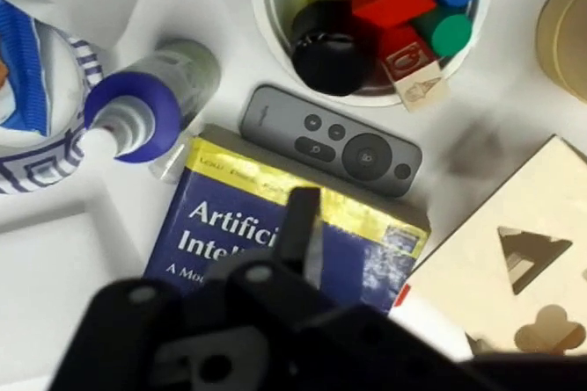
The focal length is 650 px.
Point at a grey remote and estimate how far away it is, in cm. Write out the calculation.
Location: (331, 142)
Endpoints: (246, 107), (413, 176)
Size in the image = √((413 − 246)² + (176 − 107)²) = 181 px
Physical size ≈ 14.0 cm
Distance = focal length × physical size / size in the image = 650 × 14.0 / 181 = 50.3 cm
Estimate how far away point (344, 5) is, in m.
0.414
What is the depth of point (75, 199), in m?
0.505
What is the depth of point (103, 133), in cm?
31.5
